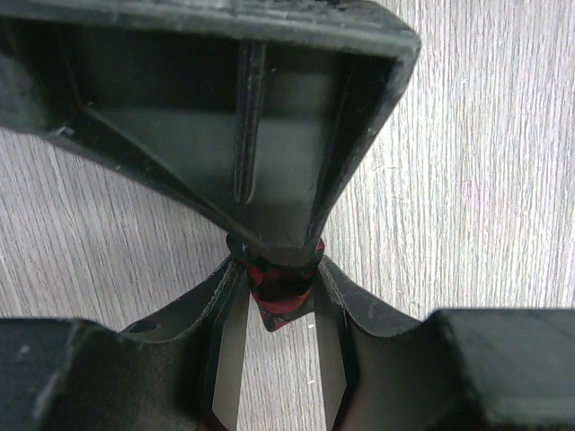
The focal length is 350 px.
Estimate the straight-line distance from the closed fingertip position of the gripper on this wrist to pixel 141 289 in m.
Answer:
0.074

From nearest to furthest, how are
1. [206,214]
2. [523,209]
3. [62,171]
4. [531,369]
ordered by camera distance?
1. [531,369]
2. [206,214]
3. [62,171]
4. [523,209]

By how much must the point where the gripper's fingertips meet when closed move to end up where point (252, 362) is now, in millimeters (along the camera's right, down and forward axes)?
(-16, 59, 38)

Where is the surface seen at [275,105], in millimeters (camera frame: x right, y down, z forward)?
(-3, -22, 70)

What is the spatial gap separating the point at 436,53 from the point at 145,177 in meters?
0.142

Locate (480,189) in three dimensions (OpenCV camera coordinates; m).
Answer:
(0.095, -0.014, 0.174)

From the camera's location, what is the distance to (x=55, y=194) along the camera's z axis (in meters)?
0.158

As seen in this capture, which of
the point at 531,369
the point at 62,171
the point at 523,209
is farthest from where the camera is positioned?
the point at 523,209

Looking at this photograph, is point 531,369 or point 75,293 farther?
point 75,293

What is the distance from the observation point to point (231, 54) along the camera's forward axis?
63mm

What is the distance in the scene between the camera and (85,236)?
0.537ft

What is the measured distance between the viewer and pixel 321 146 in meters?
0.079

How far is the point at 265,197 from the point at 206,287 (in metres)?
0.033

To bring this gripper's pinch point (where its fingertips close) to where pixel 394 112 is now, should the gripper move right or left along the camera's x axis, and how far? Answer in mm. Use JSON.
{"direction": "right", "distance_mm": 52}

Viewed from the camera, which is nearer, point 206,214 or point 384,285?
point 206,214

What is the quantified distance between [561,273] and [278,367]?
0.531 ft

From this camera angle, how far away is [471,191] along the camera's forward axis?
0.174m

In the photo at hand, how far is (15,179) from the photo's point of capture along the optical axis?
6.09 inches

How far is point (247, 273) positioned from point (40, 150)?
0.108 m

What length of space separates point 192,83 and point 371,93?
0.109 ft

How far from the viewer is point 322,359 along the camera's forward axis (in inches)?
4.47

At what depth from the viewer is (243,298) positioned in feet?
0.404

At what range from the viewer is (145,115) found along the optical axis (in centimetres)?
7.0

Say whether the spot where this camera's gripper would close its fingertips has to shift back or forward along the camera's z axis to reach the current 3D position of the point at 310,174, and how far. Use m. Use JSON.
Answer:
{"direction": "back", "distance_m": 0.064}

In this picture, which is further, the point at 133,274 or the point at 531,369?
the point at 133,274

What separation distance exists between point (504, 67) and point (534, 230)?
84mm

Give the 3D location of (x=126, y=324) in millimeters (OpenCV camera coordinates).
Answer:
(-81, 54, 176)
